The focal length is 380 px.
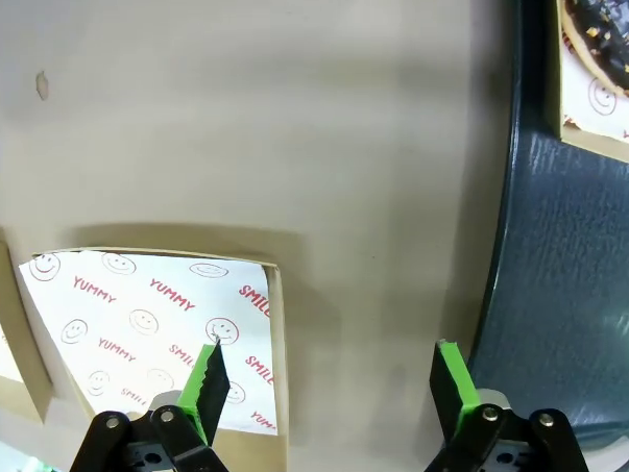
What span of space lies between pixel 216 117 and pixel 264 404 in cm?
16.0

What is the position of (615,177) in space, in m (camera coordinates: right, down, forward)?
(0.147, -0.030, 0.141)

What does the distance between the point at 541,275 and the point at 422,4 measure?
136 millimetres

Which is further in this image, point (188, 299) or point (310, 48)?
point (188, 299)

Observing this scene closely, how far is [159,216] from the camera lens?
17.4cm

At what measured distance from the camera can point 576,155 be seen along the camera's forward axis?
0.14 metres

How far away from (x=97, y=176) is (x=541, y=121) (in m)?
0.21

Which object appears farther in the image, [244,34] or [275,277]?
[275,277]

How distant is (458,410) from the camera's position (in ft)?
0.33

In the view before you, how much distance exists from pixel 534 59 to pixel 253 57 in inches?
4.67

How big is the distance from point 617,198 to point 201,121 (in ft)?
0.66

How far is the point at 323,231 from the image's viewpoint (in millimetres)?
169

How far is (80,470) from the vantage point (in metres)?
0.07

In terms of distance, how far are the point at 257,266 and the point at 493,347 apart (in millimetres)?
127

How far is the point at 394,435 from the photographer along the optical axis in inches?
8.16

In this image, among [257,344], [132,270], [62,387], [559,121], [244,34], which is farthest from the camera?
[62,387]

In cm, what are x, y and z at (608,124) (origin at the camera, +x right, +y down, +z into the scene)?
(12.2, -4.8, 11.9)

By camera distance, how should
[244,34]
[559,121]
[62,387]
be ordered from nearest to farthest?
1. [559,121]
2. [244,34]
3. [62,387]

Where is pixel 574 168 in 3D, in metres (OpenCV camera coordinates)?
(0.119, -0.032, 0.143)

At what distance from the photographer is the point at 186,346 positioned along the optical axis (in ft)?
0.65

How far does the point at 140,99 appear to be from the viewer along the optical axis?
15.6cm

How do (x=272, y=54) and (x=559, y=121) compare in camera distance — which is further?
(x=272, y=54)

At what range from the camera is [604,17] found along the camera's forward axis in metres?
0.09
